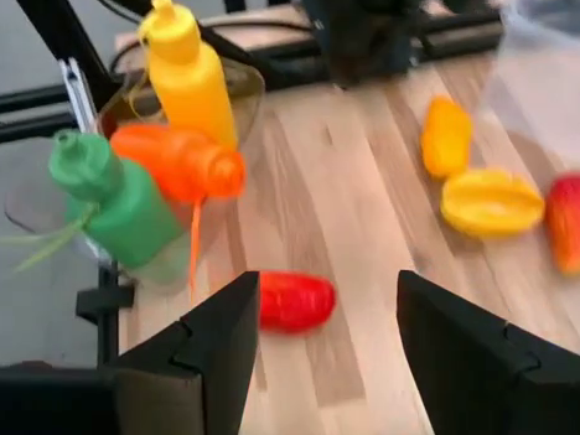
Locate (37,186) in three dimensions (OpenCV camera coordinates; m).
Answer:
(-0.330, -0.040, 0.524)

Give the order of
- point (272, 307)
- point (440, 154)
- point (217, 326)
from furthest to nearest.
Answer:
point (440, 154), point (272, 307), point (217, 326)

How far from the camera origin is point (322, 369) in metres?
0.394

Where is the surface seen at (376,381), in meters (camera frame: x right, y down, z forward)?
(0.083, 0.158, 0.386)

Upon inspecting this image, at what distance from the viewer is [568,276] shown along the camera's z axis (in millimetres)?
423

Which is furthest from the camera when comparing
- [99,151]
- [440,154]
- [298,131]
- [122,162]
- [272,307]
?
[298,131]

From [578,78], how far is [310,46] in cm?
34.0

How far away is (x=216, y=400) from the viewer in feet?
0.220

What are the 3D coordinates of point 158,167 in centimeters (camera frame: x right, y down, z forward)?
(-12.4, -4.6, 37.8)

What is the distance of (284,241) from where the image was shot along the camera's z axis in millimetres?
463

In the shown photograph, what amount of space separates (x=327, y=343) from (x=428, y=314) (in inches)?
13.35

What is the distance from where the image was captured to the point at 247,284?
0.095 meters

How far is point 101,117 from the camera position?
1.668ft

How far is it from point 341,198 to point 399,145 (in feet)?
0.365

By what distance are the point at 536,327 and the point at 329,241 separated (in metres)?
0.228

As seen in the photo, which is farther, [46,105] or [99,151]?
[46,105]

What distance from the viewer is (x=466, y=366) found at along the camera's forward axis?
0.070 metres

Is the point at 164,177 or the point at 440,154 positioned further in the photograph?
the point at 440,154

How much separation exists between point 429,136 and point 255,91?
233 mm

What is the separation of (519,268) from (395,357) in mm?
170

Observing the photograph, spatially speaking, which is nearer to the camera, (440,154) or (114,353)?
(114,353)

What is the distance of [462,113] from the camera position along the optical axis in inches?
19.03

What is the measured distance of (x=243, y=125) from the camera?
21.47 inches
